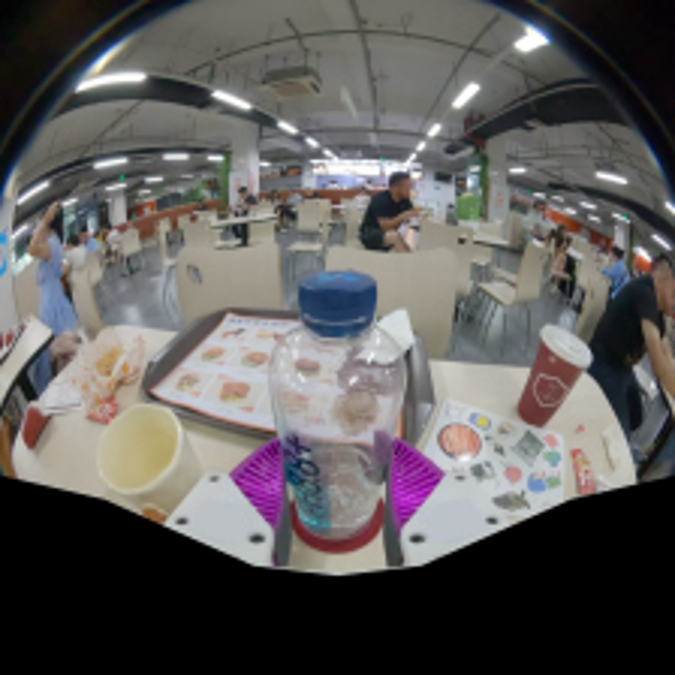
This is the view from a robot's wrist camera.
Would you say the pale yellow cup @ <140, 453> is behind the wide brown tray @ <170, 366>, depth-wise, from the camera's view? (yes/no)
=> No.
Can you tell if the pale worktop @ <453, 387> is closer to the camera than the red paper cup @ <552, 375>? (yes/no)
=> No.
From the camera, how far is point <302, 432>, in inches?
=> 3.6
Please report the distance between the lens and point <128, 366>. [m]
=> 0.315
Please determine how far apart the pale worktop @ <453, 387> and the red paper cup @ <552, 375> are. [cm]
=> 15.6
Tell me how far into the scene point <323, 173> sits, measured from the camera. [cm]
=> 640.9
